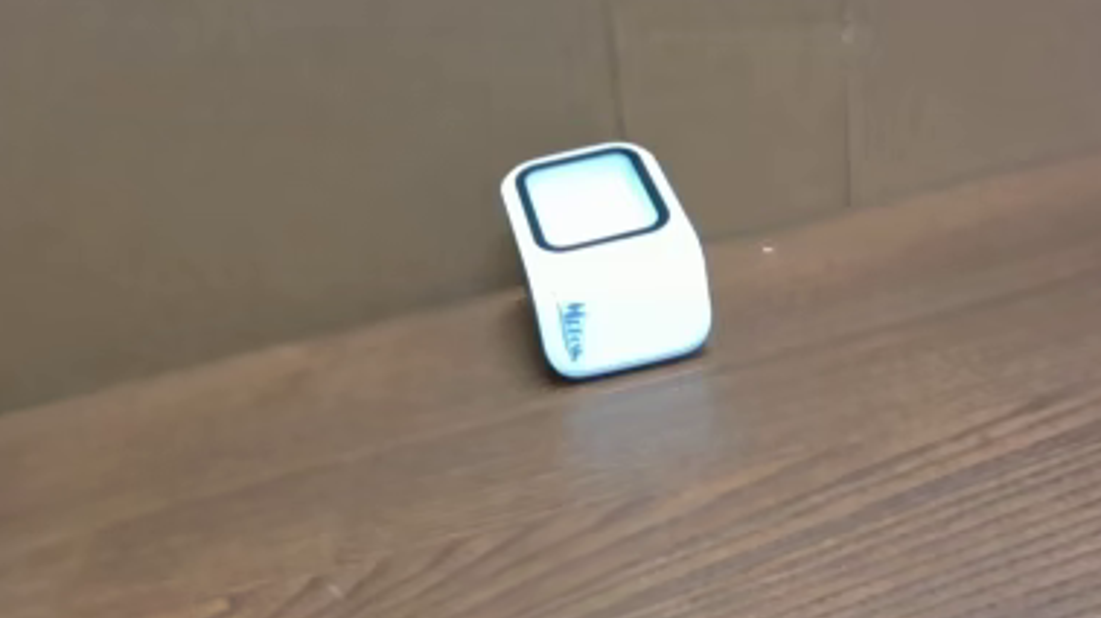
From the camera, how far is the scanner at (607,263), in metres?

0.482 metres.

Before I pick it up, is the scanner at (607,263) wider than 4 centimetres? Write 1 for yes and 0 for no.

1

